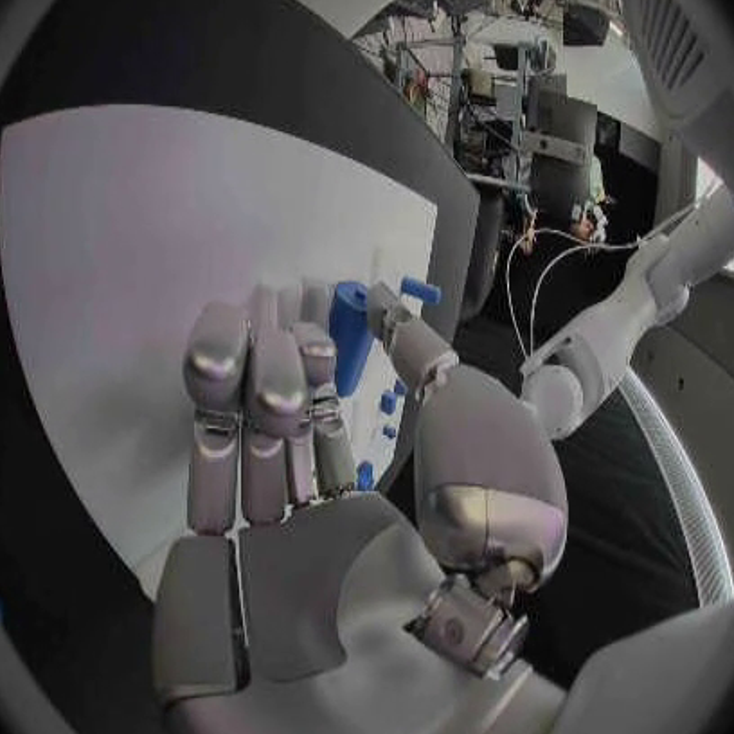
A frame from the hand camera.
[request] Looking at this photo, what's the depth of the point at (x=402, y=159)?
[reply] The camera is 196 mm from the point at (x=402, y=159).
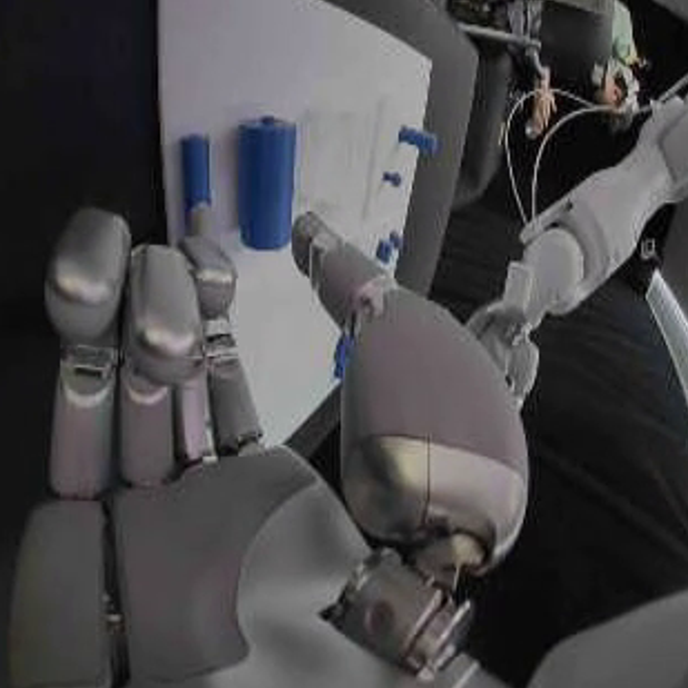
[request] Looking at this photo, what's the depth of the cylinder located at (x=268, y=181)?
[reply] The camera is 144 mm from the cylinder located at (x=268, y=181).
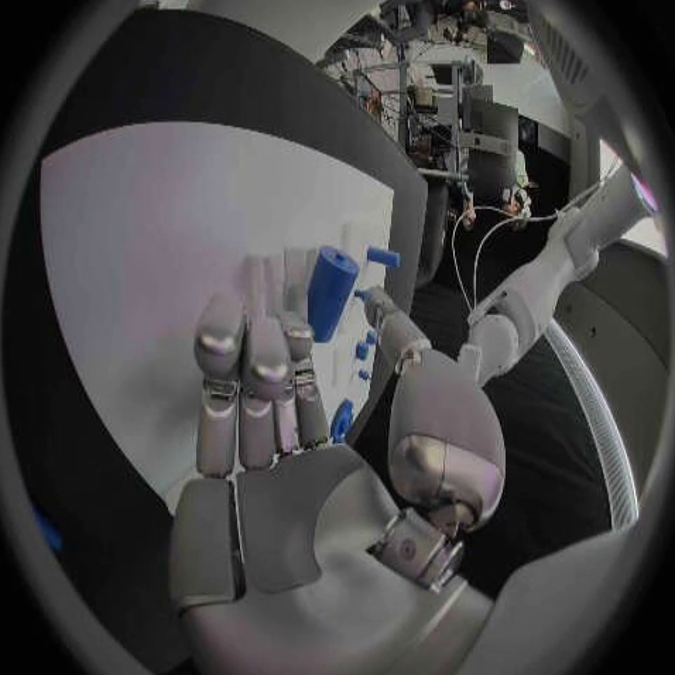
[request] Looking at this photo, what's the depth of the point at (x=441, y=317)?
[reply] The camera is 1821 mm from the point at (x=441, y=317).
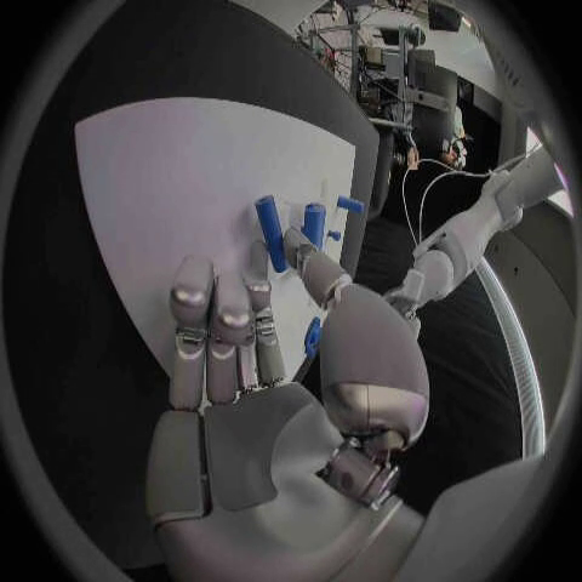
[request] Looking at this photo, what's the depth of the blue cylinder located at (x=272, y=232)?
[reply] The camera is 123 mm from the blue cylinder located at (x=272, y=232).
